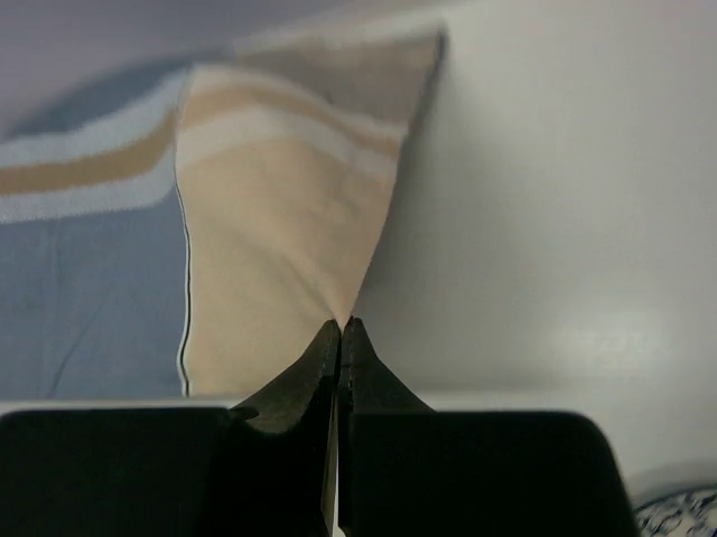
<question>Give me the depth of the spot at (132, 46). Give it in cm. Just the number.</question>
<answer>53.7</answer>
<question>Give me the depth of the spot at (617, 110). Give it in cm. Just the number.</question>
<answer>30.7</answer>
<question>Give me the depth of the spot at (616, 123). Give it in cm. Just the number.</question>
<answer>30.6</answer>
